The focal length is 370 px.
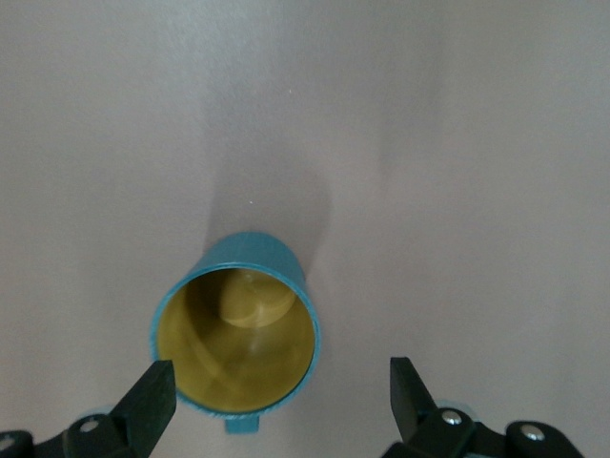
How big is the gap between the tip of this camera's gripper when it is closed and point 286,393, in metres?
0.034

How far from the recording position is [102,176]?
9.56 inches

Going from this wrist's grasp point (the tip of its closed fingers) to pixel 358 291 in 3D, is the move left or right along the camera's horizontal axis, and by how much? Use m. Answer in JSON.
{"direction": "right", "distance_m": 0.048}

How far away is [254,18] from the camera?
23.1cm

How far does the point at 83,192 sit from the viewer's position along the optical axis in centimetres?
24.4

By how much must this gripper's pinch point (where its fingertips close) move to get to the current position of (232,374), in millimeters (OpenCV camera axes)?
(-33, 24, 50)

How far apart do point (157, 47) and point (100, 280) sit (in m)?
0.160

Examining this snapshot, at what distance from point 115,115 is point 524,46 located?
0.274 metres

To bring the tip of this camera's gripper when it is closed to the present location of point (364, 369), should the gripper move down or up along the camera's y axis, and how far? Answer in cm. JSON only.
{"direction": "down", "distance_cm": 4.7}

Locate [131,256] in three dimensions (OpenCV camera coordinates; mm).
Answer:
(-122, 18, 254)

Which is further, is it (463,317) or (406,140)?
(463,317)

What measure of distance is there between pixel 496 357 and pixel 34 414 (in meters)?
0.352

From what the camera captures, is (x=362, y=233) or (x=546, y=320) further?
(x=546, y=320)

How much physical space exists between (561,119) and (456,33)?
97 millimetres

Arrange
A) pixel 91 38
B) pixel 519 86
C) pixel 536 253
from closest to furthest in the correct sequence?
pixel 91 38 → pixel 519 86 → pixel 536 253

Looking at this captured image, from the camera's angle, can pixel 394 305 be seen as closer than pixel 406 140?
No

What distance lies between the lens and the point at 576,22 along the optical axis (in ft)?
0.802

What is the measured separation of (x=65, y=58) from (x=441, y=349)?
0.328m

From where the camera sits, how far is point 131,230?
0.822 feet

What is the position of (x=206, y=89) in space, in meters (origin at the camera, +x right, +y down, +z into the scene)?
(-0.065, -0.091, 0.237)

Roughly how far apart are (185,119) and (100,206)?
0.082 metres

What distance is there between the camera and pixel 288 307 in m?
0.267

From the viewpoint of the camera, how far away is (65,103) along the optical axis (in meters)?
0.233

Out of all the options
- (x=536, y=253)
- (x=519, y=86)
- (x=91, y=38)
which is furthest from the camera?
(x=536, y=253)

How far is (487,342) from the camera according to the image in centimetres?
28.4

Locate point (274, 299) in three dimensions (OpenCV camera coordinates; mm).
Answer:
(-23, 49, 265)

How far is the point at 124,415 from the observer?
0.113 meters
